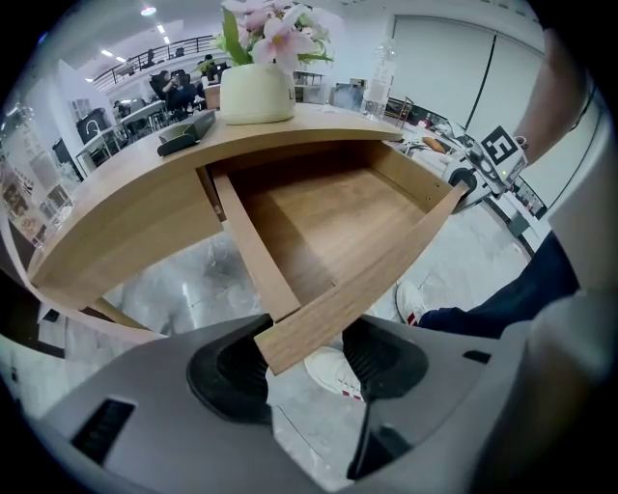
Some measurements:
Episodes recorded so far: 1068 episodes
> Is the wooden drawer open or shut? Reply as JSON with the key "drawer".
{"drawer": "open"}
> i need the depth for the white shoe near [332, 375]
314 millimetres
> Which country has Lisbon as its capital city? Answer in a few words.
Portugal
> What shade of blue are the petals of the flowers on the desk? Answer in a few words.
Not blue; they're pink.
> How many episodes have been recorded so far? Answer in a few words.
1068 episodes
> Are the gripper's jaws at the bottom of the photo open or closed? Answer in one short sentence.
The gripper's jaws are open.
